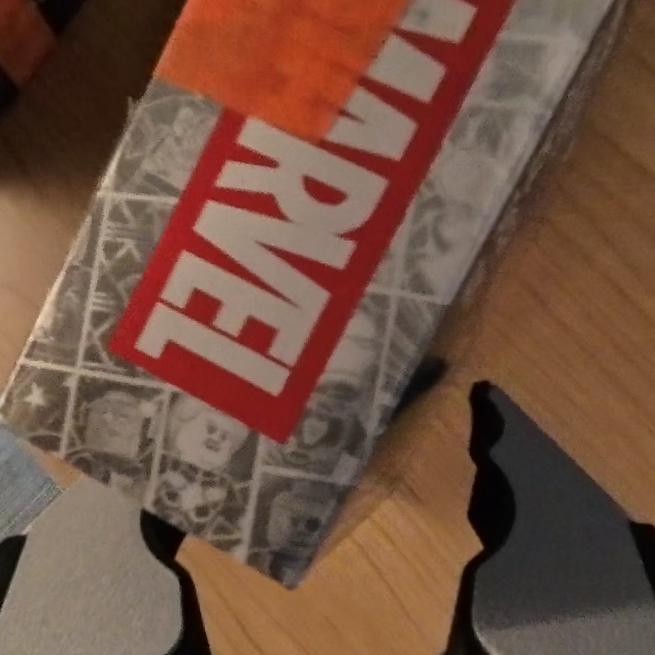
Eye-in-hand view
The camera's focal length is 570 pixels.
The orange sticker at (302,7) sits seven centimetres from the camera.
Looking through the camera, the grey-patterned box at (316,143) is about seven centimetres away.
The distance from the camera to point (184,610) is seven centimetres.
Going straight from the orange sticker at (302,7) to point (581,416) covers sixteen centimetres.
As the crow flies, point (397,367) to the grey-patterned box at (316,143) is three centimetres.
